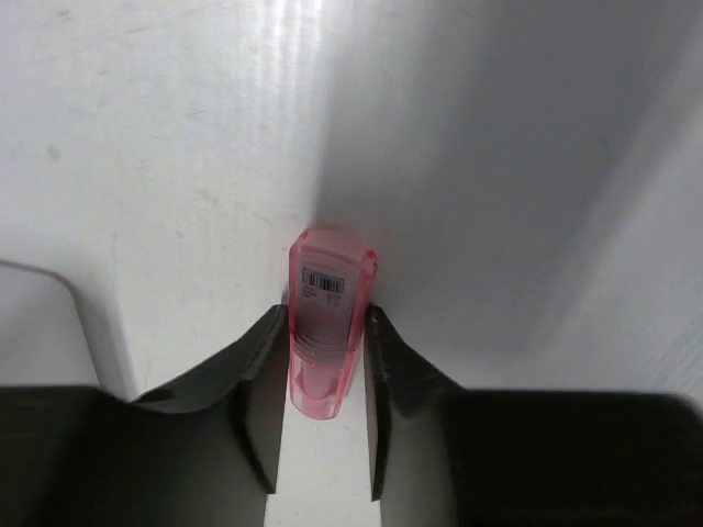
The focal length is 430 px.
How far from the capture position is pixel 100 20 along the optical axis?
10.5cm

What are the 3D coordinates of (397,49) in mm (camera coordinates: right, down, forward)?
(13, -51, 100)

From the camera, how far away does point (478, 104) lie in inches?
4.09

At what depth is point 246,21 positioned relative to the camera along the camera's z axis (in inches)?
3.96

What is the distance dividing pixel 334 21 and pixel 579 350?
12.7 cm

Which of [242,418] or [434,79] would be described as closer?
[242,418]

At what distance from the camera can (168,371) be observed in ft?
0.61

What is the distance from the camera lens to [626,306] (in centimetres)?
13.2

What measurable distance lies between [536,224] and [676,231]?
0.04m

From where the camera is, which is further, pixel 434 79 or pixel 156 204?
pixel 156 204

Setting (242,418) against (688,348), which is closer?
(242,418)

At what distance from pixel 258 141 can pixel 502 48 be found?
64 mm

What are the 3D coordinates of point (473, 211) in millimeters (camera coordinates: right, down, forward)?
(37, -16, 120)

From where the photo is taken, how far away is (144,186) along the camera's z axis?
131 millimetres

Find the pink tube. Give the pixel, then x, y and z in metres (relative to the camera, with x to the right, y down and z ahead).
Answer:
(331, 280), at (-0.003, 0.004, 0.126)

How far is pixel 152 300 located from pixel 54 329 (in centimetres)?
3.6

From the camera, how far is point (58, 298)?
0.511 ft

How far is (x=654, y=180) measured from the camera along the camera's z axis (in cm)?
10.8
